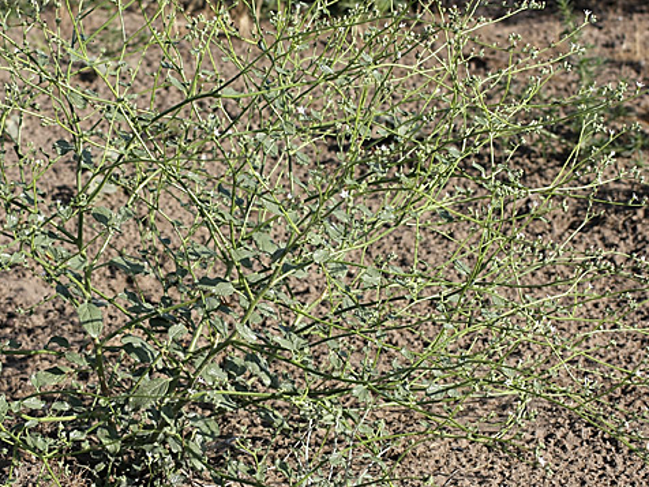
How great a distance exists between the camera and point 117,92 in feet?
8.28

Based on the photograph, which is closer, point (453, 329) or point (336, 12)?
point (453, 329)

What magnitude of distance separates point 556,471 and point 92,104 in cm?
152

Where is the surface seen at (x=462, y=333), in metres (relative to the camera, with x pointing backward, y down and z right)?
(-2.64, 0.20, 0.30)

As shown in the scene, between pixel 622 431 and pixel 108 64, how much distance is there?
63.1 inches

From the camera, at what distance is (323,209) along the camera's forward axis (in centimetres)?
256

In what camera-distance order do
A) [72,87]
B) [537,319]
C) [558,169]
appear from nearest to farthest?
[72,87] → [537,319] → [558,169]

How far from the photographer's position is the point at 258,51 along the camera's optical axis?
4.57 metres

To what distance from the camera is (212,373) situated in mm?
2550

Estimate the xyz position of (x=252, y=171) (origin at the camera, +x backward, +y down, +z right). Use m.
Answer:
(-2.43, -0.15, -0.15)

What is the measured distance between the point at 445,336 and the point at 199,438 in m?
0.61

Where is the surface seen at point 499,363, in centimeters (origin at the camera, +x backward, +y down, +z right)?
(-269, 27, 39)

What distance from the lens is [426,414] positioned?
2.72 m

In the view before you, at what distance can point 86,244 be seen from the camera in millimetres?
2614

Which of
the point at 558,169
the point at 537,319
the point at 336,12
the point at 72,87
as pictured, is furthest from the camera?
the point at 336,12

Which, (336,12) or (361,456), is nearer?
(361,456)

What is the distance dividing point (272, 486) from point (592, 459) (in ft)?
2.86

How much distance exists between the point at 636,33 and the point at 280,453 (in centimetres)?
299

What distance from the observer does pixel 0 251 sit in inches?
103

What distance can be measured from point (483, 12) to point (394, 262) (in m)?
2.07

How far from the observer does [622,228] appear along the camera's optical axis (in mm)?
4057

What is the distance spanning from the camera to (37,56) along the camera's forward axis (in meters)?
2.45
